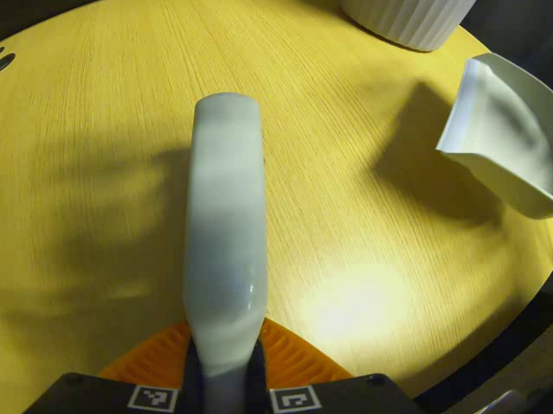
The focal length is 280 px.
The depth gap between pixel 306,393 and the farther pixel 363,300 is 91 millimeters.
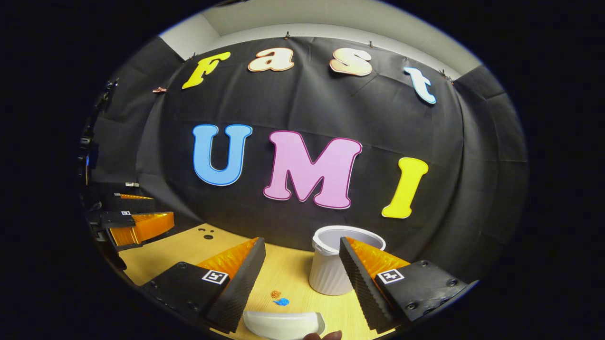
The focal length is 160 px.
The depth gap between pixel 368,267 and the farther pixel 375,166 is 480 millimeters.
